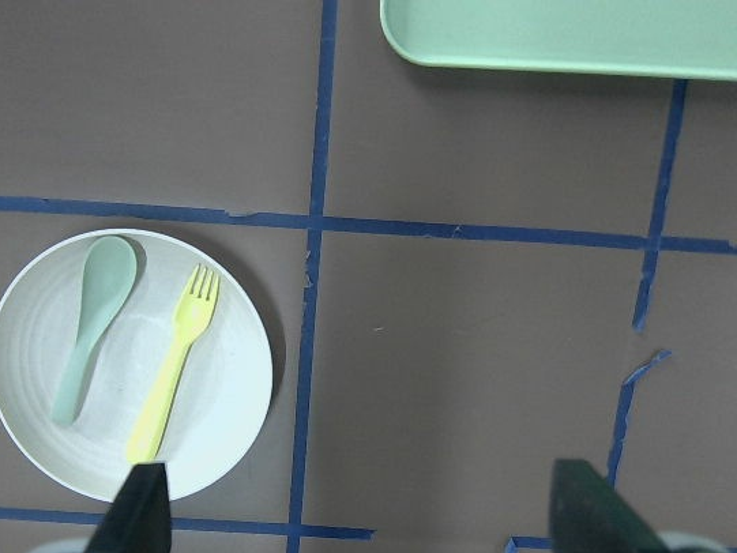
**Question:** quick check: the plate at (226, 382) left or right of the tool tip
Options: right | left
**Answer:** left

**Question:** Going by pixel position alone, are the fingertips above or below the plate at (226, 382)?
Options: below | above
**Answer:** below

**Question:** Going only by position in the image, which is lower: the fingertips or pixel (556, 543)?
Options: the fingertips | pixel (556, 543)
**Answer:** pixel (556, 543)

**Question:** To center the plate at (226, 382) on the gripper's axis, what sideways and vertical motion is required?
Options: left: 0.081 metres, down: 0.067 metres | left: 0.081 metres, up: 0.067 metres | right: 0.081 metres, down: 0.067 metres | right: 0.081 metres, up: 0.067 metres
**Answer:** left: 0.081 metres, down: 0.067 metres

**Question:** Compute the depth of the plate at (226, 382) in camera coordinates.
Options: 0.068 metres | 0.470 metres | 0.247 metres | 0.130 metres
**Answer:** 0.470 metres

